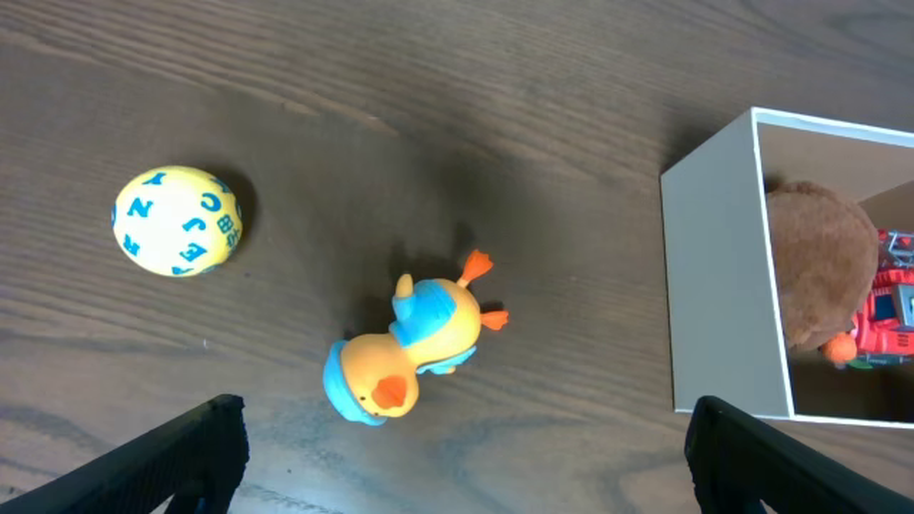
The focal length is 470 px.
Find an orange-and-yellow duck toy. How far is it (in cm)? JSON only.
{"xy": [376, 363], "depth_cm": 25.7}
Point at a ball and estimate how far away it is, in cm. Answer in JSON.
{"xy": [176, 212], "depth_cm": 24.8}
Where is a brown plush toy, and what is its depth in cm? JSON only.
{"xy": [820, 226], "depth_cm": 29.4}
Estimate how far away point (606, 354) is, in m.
0.333
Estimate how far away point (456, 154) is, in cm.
35.5
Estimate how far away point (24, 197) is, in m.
0.293
